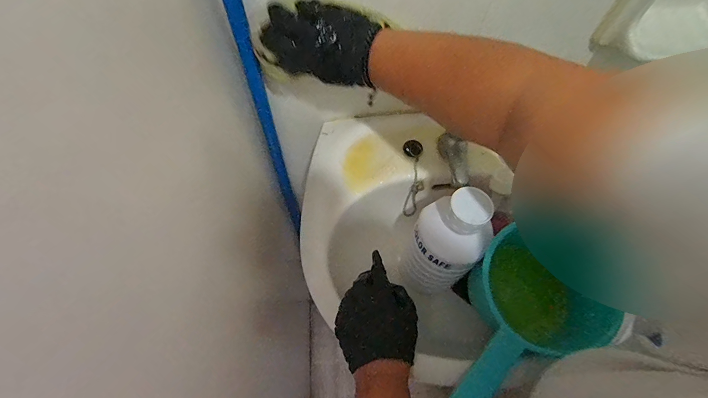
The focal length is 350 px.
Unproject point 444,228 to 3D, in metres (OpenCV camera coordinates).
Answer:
(0.107, 0.035, 0.419)

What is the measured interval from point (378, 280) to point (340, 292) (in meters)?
0.056

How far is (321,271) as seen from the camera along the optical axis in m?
0.461

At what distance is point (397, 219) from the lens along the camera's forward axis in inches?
23.34

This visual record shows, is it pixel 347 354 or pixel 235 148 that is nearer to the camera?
pixel 347 354

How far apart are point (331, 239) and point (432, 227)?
14.1 cm

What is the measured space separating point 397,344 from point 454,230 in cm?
14.3

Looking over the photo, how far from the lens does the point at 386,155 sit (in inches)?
21.23

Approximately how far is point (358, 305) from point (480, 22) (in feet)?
1.487

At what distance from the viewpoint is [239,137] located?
0.525 m

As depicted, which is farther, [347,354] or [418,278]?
[418,278]

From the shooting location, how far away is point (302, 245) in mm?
481

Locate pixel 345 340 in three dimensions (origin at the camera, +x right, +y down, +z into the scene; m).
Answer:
(-0.010, 0.162, 0.403)

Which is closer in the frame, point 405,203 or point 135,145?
point 135,145

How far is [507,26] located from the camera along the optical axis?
1.726ft

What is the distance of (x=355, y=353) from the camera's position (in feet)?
1.301

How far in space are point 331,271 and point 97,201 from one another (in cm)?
28.5

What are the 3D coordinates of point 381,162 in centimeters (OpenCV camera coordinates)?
(4.2, -5.6, 53.4)

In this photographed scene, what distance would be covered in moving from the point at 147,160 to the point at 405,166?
0.351 m

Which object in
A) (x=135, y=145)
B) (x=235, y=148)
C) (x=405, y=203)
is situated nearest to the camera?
(x=135, y=145)

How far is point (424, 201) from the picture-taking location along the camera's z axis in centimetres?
57.8

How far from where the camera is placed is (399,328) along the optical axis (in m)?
0.401

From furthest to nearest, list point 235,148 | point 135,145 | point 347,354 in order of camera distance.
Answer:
point 235,148, point 135,145, point 347,354
